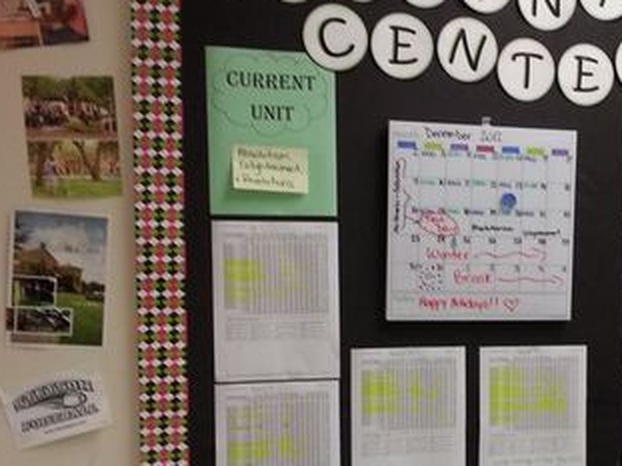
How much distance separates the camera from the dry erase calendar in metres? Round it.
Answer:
2.3 meters.
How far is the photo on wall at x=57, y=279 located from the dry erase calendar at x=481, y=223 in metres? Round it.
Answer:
0.7 meters.
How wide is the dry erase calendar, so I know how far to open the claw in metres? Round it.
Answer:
0.3 meters.
